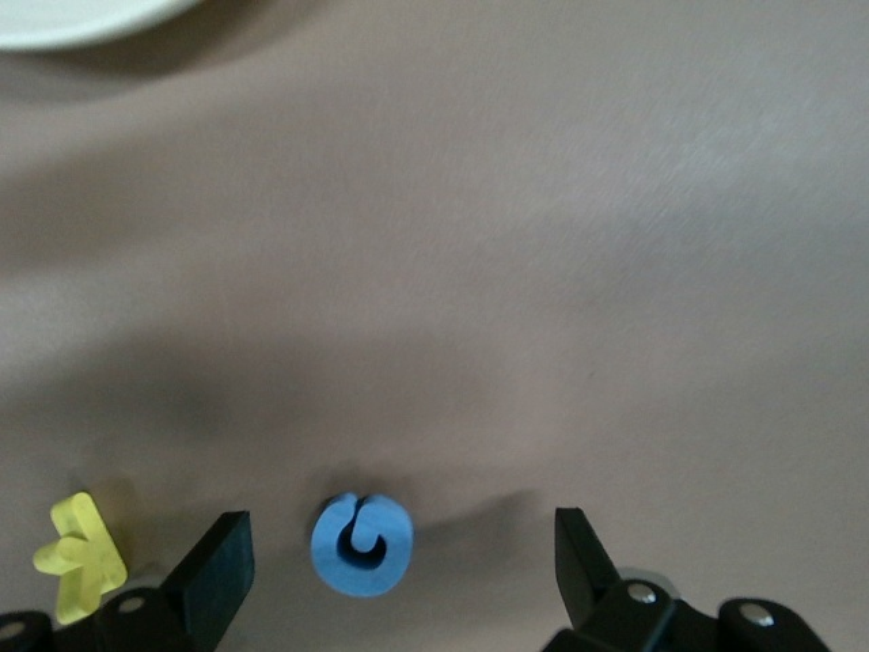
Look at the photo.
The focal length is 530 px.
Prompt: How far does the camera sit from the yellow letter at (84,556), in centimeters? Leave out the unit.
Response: 16.1

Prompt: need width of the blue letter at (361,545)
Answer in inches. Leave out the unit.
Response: 1.2

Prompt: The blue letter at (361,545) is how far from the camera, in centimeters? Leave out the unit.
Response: 16.3

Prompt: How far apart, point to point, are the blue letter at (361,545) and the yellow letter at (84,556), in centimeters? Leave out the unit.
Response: 8.6

